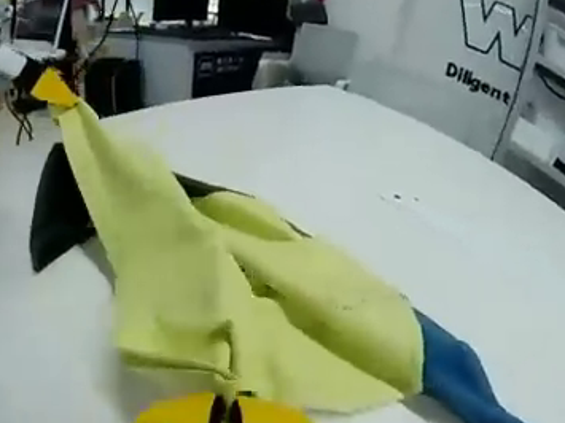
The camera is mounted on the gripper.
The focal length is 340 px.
more distant of the surface at x=266, y=339 / the surface at x=303, y=288: The surface at x=303, y=288.
more distant of the surface at x=475, y=228 / the surface at x=16, y=302: The surface at x=475, y=228.
more distant of the surface at x=336, y=282 / the surface at x=370, y=202: The surface at x=370, y=202.
distance camera to the surface at x=314, y=45: 222.1 centimeters.
